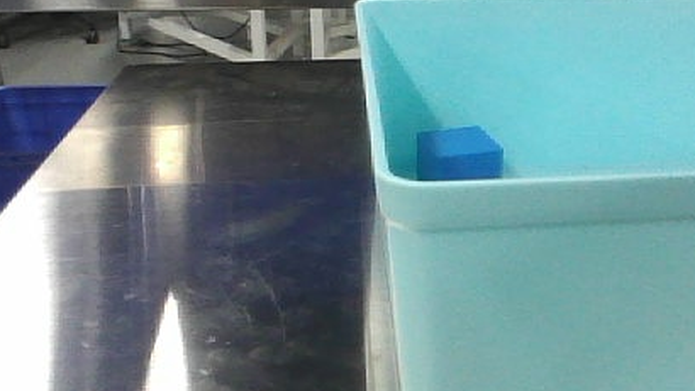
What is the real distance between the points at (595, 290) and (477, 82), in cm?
23.0
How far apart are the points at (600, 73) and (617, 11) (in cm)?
3.5
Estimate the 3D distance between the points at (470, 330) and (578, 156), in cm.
24.7
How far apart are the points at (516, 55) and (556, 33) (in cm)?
2.5
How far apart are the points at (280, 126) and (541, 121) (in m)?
0.303
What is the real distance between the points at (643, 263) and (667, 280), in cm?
1.1
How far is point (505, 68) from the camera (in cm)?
45.6
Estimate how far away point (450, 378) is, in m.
0.253
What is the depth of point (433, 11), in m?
0.446
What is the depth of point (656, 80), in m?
0.463
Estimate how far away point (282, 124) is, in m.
0.705
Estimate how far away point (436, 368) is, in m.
0.251
